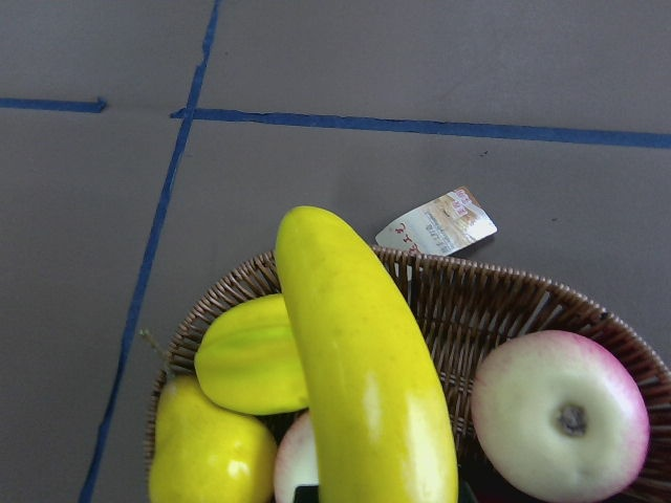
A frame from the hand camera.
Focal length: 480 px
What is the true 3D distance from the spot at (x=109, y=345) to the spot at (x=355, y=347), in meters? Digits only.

0.319

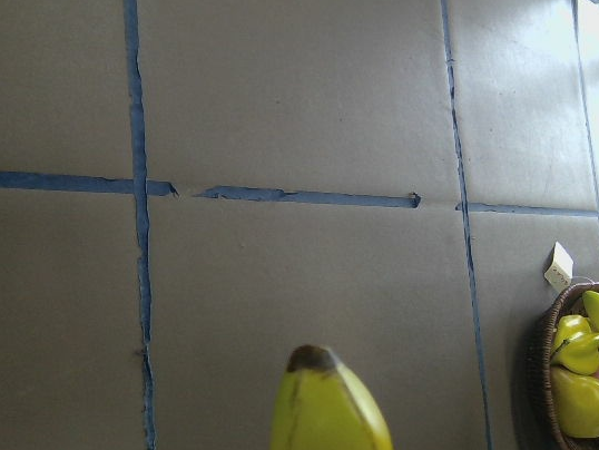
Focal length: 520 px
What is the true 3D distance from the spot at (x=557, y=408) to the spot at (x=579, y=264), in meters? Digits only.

0.268

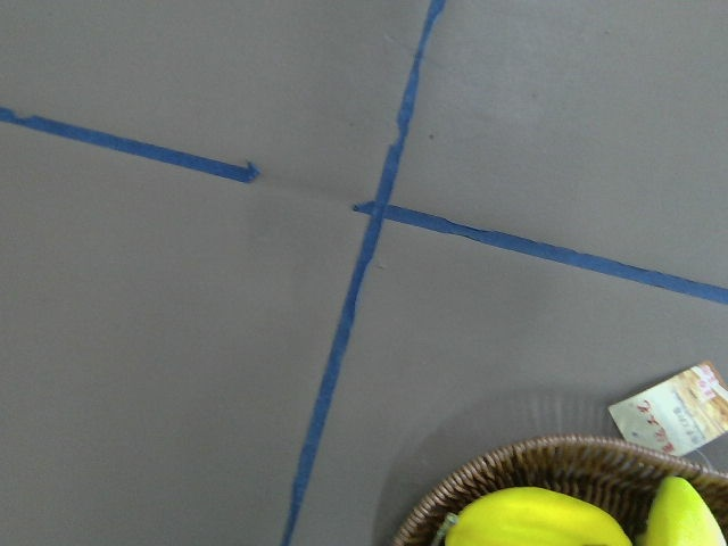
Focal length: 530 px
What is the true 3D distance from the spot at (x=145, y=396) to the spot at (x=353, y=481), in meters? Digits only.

0.149

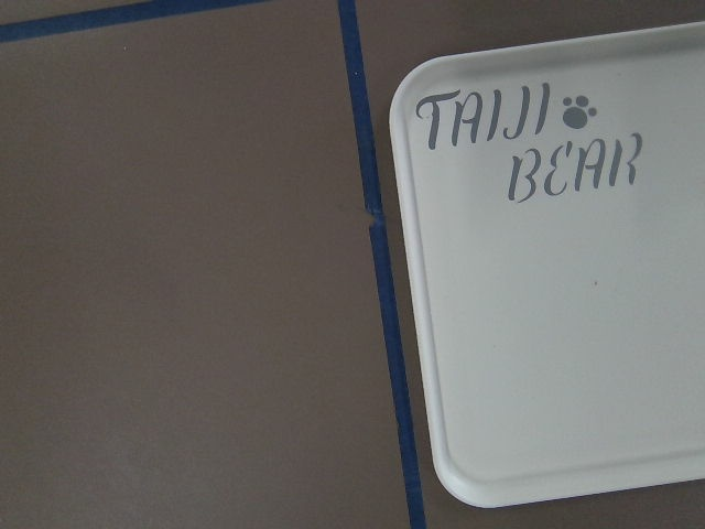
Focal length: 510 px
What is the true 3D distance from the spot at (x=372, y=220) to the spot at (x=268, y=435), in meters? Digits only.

0.149

